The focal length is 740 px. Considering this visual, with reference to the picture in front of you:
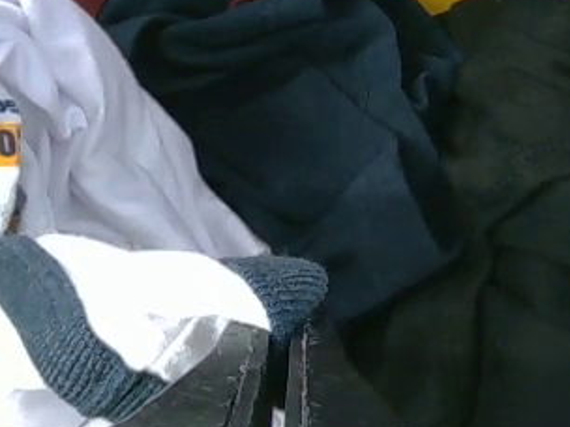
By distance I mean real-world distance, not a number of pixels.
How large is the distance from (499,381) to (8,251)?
160 mm

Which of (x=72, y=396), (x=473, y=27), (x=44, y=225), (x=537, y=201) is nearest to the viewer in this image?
(x=72, y=396)

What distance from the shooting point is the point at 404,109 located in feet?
0.868

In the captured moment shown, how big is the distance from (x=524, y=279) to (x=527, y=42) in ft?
0.257

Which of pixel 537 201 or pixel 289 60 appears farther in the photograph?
pixel 289 60

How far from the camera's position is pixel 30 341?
14.8 centimetres

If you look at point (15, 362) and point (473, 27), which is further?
point (473, 27)

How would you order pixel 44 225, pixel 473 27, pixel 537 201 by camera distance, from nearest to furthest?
pixel 44 225
pixel 537 201
pixel 473 27

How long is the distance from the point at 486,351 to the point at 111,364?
150mm

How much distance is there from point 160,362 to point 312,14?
0.169 meters

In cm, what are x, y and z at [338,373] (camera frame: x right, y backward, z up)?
(0.7, -9.8, -2.2)

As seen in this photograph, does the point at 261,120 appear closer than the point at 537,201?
No

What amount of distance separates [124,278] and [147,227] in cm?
8.4

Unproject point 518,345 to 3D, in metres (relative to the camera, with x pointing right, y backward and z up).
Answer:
(0.075, -0.234, -0.043)

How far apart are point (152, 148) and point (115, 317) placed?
0.096m

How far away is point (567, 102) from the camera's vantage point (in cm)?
23.2

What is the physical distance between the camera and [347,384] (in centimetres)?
9.5

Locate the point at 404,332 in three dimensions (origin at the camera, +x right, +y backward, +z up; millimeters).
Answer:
(43, -264, -43)

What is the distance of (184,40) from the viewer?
294mm

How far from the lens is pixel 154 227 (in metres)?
0.224

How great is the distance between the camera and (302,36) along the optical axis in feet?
0.926

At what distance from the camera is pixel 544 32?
0.239 m

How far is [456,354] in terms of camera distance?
25.3 centimetres
